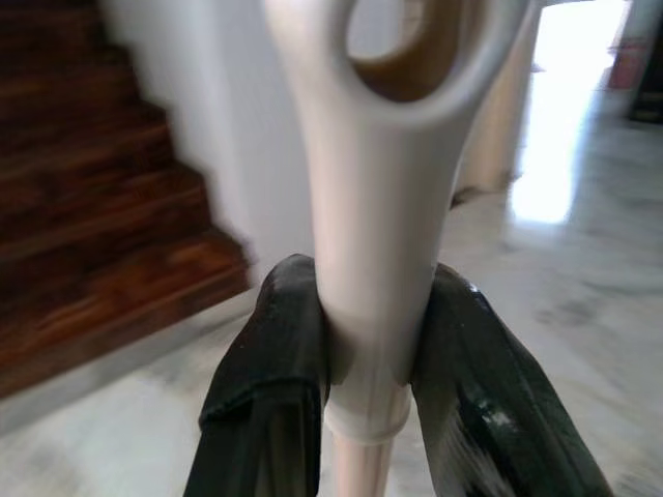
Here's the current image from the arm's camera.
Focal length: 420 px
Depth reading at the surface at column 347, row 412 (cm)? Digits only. 9.7
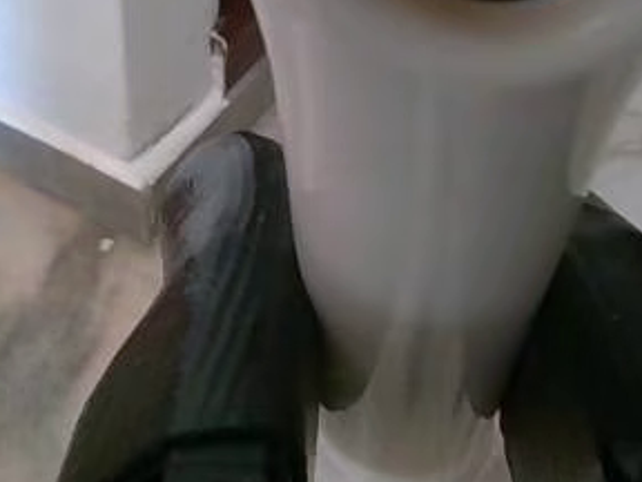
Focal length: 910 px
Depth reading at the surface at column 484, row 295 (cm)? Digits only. 6.9
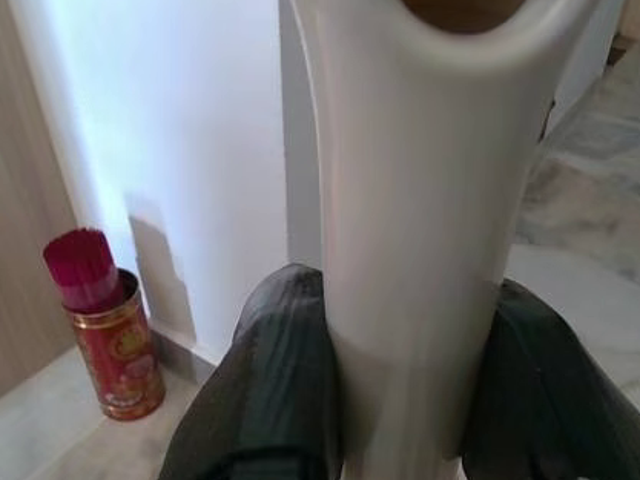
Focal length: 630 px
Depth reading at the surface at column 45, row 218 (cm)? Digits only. 101.6
